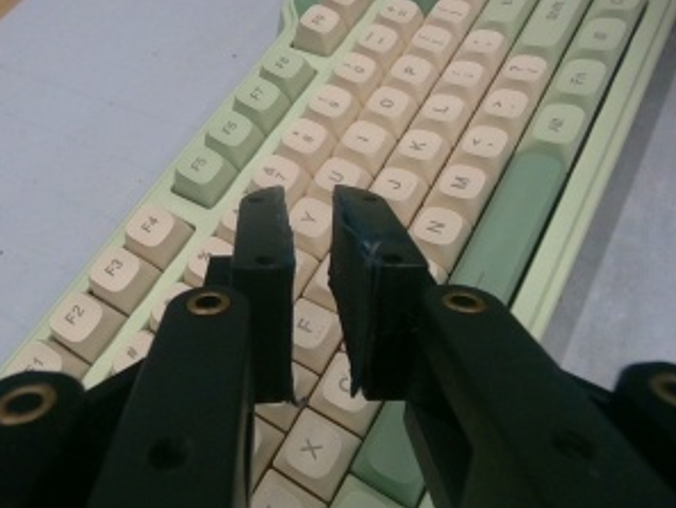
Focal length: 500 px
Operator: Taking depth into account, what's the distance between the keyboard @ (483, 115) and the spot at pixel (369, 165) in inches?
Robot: 1.7
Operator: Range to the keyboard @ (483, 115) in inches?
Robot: 7.1
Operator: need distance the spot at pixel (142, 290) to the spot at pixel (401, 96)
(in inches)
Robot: 4.6
